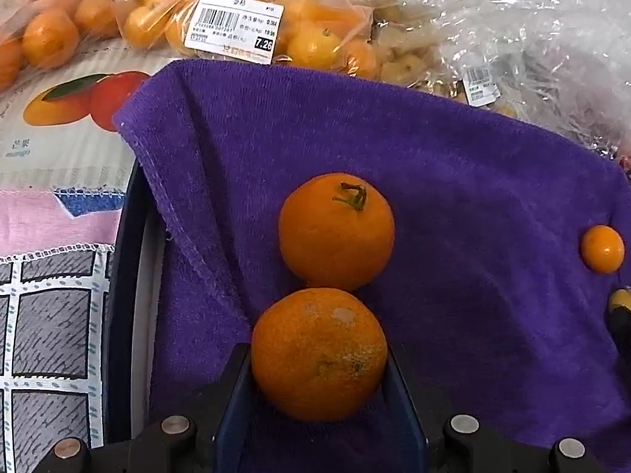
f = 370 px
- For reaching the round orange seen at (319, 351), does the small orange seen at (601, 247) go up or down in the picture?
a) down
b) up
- a
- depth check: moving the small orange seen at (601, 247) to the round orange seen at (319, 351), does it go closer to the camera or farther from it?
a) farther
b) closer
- b
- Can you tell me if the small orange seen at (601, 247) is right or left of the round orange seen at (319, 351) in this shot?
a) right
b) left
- a
